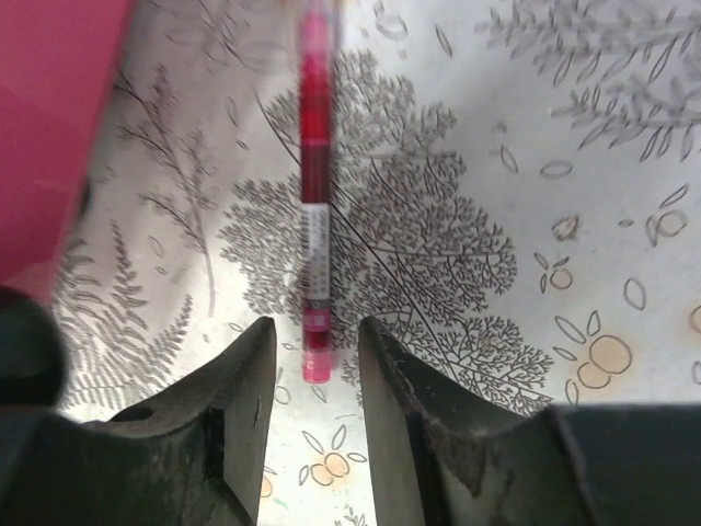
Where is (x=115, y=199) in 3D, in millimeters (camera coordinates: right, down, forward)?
(-91, -24, 177)

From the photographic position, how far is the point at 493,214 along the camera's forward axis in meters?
0.136

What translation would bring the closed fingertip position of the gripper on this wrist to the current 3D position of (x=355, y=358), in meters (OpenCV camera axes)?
(0.012, 0.012, 0.010)

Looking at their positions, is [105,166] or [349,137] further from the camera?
[105,166]

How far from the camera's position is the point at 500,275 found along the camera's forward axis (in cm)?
13.9

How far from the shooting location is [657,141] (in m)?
0.121

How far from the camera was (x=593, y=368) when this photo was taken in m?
0.136

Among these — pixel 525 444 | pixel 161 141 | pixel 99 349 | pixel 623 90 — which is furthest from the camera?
pixel 99 349

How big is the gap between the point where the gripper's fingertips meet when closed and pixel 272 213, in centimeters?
4.1

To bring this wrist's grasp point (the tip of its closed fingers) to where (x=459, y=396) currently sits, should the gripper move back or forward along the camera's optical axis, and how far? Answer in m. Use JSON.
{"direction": "back", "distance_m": 0.064}

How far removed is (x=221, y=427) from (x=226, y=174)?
0.109 meters

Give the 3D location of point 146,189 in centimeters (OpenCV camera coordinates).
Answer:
(-7.6, -2.8, 17.2)

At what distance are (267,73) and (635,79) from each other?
10.1cm

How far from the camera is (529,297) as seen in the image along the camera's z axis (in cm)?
13.7

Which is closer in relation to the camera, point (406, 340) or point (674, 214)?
point (674, 214)

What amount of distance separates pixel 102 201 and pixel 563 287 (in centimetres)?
16.5

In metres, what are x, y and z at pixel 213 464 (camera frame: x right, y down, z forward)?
(-0.019, 0.028, 0.064)

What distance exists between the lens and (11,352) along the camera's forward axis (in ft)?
0.251

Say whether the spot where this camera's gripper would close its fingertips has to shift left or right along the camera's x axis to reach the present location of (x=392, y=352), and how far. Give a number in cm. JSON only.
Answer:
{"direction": "right", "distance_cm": 2.0}

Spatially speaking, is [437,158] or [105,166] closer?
[437,158]

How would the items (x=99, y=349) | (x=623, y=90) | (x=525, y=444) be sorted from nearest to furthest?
(x=525, y=444), (x=623, y=90), (x=99, y=349)

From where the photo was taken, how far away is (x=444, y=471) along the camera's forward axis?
0.163ft

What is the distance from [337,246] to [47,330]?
0.089 meters

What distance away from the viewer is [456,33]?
0.427 feet

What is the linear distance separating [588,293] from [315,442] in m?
0.102

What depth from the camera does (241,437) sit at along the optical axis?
0.086 metres

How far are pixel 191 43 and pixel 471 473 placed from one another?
0.157m
